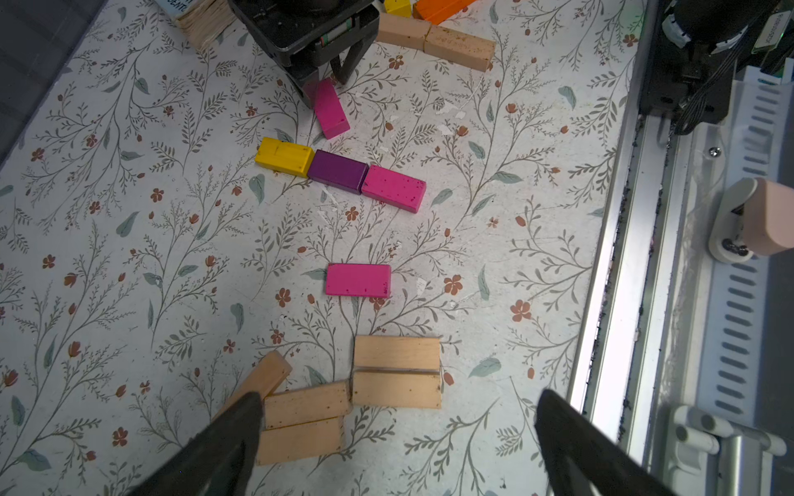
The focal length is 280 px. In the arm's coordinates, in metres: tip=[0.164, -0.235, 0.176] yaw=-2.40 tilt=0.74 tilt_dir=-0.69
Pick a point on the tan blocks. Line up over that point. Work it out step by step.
Tan blocks: at (395, 377)
Going straight down, the gripper lands at: (419, 358)
Offset right in the image ≈ -0.021 m
Offset up in the image ≈ -0.015 m
Image right, in the arm's axes = (cos(yaw), sin(yaw)) = (cos(-2.40), sin(-2.40)) = (-0.737, -0.675)
Image up, in the arm's axes = (-sin(yaw), cos(yaw)) = (0.675, -0.737)
Move = offset right × image right + offset up × image up = -0.021 × (-0.737, -0.675) + (-0.015) × (0.675, -0.737) = (0.005, 0.025) m
New position = tip + move = (0.164, -0.235) + (0.005, 0.025) = (0.169, -0.210) m
Distance to move = √(0.005² + 0.025²) = 0.025 m
Already lined up (within 0.02 m)? 0.025 ≥ 0.02, so no
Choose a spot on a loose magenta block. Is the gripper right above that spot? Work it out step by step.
Loose magenta block: at (358, 281)
Going straight down, the gripper lands at: (419, 358)
Offset right in the image ≈ -0.055 m
Offset up in the image ≈ 0.063 m
Image right, in the arm's axes = (cos(yaw), sin(yaw)) = (cos(-2.40), sin(-2.40)) = (-0.737, -0.675)
Image up, in the arm's axes = (-sin(yaw), cos(yaw)) = (0.675, -0.737)
Move = offset right × image right + offset up × image up = -0.055 × (-0.737, -0.675) + 0.063 × (0.675, -0.737) = (0.083, -0.009) m
New position = tip + move = (0.164, -0.235) + (0.083, -0.009) = (0.247, -0.244) m
Distance to move = √(0.083² + (-0.009)²) = 0.083 m
Lined up (within 0.02 m)? 0.083 ≥ 0.02, so no
